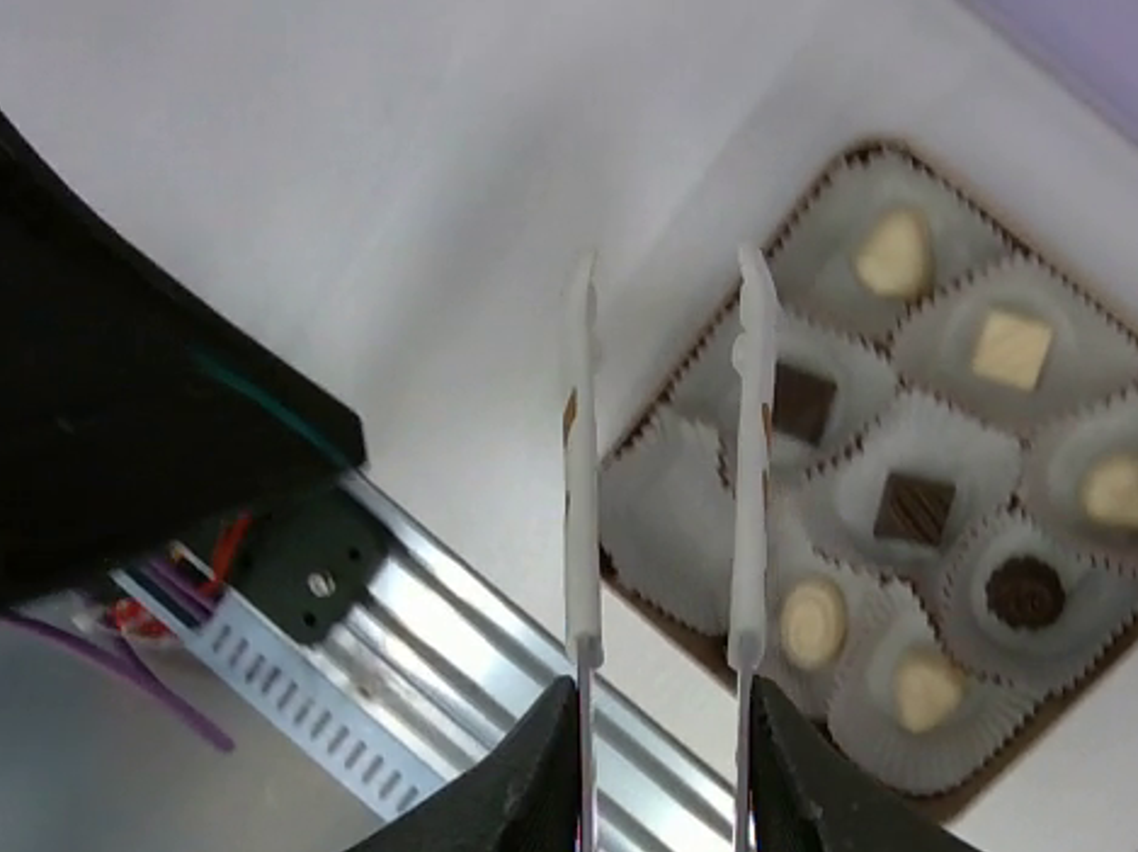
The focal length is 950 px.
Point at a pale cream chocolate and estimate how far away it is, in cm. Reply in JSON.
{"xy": [811, 620], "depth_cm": 37.1}
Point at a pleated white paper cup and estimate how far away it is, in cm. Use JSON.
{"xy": [666, 503], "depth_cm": 39.1}
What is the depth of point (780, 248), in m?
0.349
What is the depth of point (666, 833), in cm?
42.8
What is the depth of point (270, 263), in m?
0.415
